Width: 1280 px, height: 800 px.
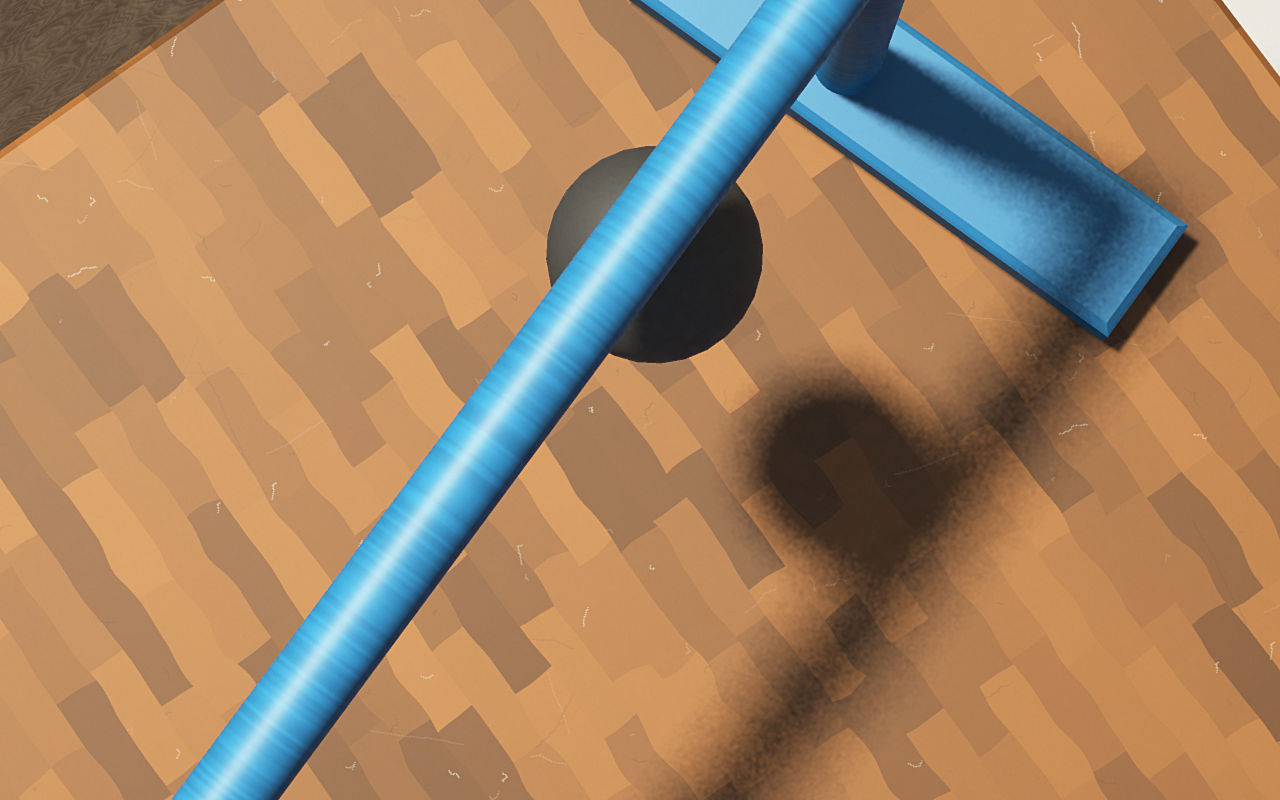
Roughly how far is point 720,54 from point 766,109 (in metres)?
0.161

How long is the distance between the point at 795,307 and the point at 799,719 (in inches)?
3.51

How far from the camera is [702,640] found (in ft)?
2.440

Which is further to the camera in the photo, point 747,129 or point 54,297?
point 54,297

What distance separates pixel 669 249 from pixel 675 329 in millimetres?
37

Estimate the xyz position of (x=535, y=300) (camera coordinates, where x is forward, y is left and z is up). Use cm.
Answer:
(75.1, 2.3, 2.2)

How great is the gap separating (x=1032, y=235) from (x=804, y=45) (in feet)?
0.541

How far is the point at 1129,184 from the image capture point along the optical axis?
74.4cm

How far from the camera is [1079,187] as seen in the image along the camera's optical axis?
0.742 m

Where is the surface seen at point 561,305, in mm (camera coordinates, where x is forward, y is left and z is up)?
(583, 13, 16)

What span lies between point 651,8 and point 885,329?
0.086 m

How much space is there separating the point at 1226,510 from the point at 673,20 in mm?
160

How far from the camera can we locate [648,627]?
74.4cm

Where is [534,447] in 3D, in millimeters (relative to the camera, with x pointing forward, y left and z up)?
(585, 18, -8)

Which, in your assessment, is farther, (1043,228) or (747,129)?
(1043,228)

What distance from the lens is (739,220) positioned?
24.48 inches

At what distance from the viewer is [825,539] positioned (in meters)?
0.746

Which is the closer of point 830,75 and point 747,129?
point 747,129

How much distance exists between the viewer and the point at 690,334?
0.622 meters

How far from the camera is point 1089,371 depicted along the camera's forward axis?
0.750 metres

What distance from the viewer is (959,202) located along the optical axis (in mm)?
741
